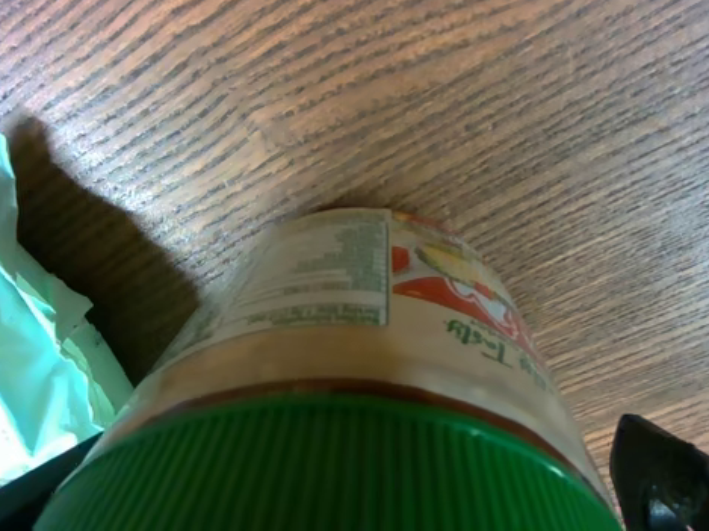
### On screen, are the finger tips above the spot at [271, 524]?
Yes.

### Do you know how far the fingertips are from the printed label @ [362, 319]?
Roughly 1.6 in.

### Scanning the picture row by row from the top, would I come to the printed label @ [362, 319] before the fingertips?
Yes.

